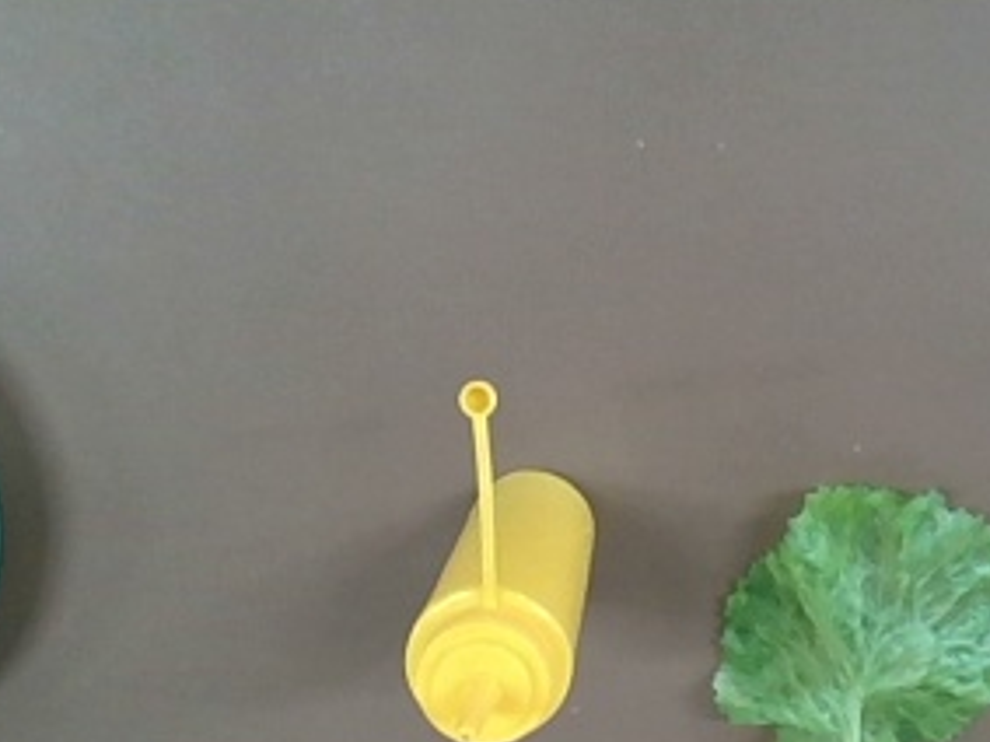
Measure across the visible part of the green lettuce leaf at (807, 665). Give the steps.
Physical span ≈ 10.1 cm
Endpoints: (725, 621), (947, 740)
Span in the image = √((947 - 725)² + (740 - 621)²) = 252 px
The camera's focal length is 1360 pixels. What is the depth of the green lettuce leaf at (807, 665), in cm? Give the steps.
Distance = focal length × physical span / span in the image = 1360 × 10.1 / 252 = 54.5 cm
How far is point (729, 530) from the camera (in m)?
0.52
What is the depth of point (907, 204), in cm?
48.0
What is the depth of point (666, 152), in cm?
47.8
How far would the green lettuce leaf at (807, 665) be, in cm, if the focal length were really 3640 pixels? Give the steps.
Distance = focal length × physical span / span in the image = 3640 × 10.1 / 252 = 145.9 cm
